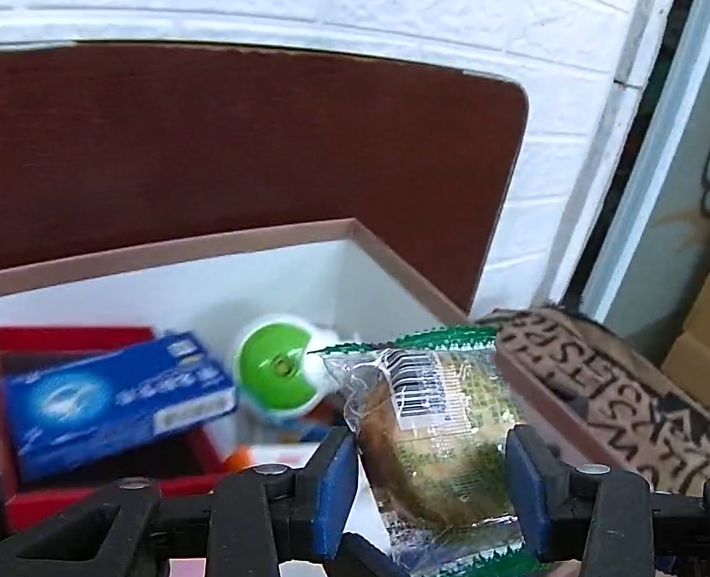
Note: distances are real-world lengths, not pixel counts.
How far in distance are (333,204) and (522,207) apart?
0.301 meters

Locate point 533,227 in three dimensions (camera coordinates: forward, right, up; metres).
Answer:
(0.686, 0.202, 0.070)

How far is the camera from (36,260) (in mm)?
315

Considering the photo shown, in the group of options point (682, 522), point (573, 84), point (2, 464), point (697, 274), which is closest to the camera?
point (682, 522)

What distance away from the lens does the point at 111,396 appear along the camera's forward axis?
272 millimetres

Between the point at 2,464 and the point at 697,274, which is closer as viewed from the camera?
the point at 2,464

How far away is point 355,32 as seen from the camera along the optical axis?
0.410 meters

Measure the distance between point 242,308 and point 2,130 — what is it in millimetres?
193

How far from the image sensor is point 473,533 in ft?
0.430

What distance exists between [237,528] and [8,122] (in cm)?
27.2

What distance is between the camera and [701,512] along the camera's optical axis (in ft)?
0.278

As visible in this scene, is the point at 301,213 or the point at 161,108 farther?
the point at 301,213

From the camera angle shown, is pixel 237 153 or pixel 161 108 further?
pixel 237 153

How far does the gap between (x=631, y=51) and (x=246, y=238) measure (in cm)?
49.4

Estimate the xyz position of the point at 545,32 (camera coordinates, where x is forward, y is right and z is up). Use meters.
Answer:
(0.528, 0.172, 0.240)

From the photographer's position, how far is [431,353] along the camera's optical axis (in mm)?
154

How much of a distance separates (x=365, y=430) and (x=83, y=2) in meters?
0.283

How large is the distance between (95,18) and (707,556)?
1.161 ft

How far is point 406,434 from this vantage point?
5.53 inches

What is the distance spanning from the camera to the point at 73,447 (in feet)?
0.804

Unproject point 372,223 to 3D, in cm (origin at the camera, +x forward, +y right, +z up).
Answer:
(45.6, 1.3, 4.7)

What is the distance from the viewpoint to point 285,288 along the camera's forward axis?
1.371 feet

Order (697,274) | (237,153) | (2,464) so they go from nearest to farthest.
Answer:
(2,464)
(237,153)
(697,274)
